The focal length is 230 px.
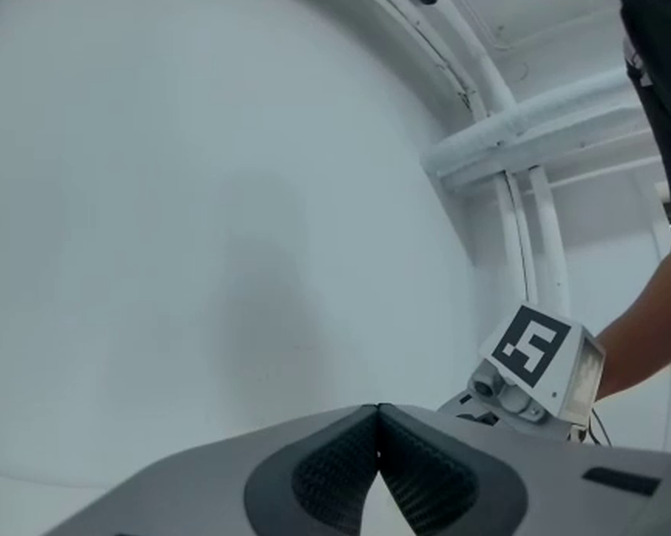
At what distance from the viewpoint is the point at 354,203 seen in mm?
782

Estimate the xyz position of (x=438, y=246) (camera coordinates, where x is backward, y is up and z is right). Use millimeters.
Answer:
(-1038, 112, 482)

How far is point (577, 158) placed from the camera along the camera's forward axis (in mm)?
826

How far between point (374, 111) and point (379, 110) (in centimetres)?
4.5

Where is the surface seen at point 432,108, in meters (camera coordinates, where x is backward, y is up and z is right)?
(-1.424, 1.156, 0.630)

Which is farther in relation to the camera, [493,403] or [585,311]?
[585,311]

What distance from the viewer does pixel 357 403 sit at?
602 mm

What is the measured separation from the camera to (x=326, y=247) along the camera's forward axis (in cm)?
67.7

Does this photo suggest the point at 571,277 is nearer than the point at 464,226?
Yes

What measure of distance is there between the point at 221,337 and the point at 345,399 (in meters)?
0.364

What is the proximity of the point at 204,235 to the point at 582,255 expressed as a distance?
155.0 centimetres

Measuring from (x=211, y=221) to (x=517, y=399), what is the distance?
60.4 centimetres

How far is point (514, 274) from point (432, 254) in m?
0.419

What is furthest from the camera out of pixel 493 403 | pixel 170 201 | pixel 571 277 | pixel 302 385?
pixel 571 277

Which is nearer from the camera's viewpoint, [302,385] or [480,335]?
[302,385]

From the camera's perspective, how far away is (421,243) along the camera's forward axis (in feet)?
3.165

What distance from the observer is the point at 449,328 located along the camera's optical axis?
963mm

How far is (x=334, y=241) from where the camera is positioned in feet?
2.291

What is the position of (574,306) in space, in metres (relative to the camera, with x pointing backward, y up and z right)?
(-0.781, -0.159, 1.174)

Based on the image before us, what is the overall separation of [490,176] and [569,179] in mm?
475

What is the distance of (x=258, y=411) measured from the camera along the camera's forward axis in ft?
1.510

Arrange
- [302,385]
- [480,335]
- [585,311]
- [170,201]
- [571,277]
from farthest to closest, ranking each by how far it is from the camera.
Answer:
[480,335] > [571,277] > [585,311] > [302,385] > [170,201]

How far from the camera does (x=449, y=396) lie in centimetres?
85.8
